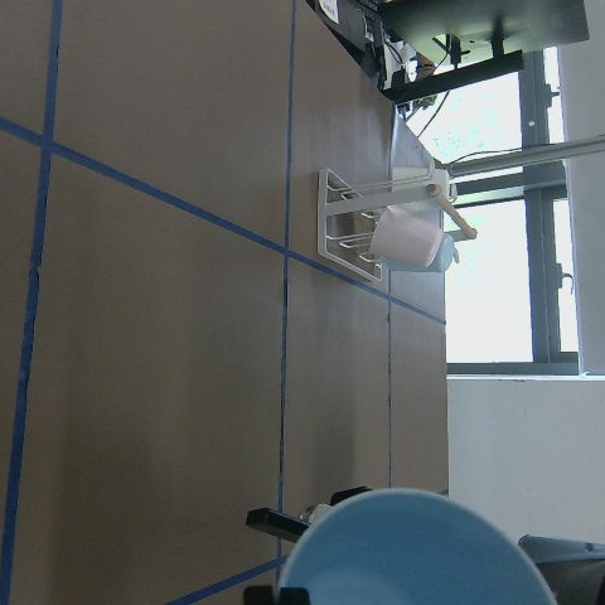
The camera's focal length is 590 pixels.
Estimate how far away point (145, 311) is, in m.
0.554
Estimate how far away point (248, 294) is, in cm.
70.8
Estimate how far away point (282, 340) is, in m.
0.769
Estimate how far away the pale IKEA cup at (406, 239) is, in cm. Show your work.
True size: about 9.0 cm
Edge pixels: (375, 227), (436, 251)
Size in the image = sqrt((436 - 375)^2 + (251 - 227)^2) = 66 px
Distance = focal length * true size / size in the image = 590 * 9.0 / 66 = 80.5 cm
